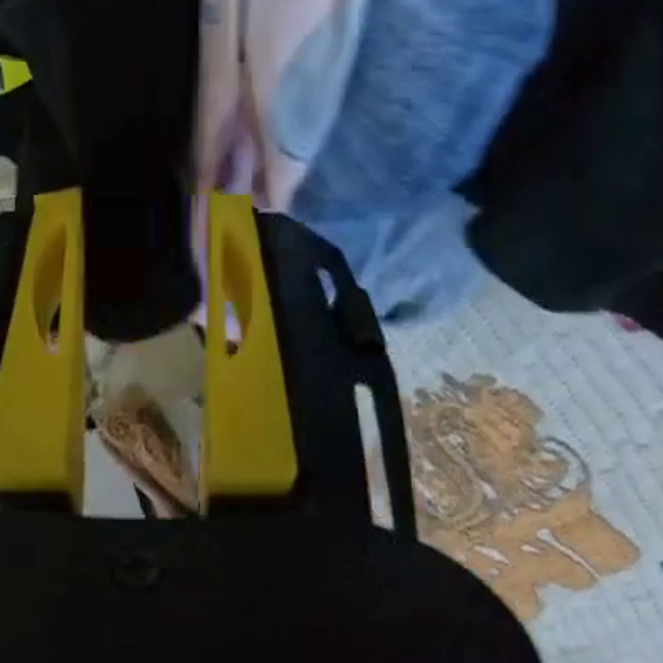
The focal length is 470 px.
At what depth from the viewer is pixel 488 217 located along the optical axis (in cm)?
15.7

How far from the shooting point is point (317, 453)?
7.4cm

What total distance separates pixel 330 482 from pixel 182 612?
30 mm

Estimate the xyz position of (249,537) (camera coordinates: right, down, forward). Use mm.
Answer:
(-8, 25, 56)

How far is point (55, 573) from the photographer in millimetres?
45

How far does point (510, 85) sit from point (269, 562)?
0.136m

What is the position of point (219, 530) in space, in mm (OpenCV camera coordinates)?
(-12, 25, 56)

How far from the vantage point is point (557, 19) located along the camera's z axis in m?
0.112

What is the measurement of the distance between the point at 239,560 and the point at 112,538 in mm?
15

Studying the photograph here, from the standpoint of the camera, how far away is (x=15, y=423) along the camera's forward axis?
2.37 inches

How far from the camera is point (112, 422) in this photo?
91.8 cm

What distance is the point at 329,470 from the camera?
7.3 centimetres

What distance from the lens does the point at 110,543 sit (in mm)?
50

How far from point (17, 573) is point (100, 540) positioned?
11 millimetres

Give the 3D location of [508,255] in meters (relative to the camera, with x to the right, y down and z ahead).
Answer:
(0.061, -0.022, 0.160)

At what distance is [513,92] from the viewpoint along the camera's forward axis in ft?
0.428
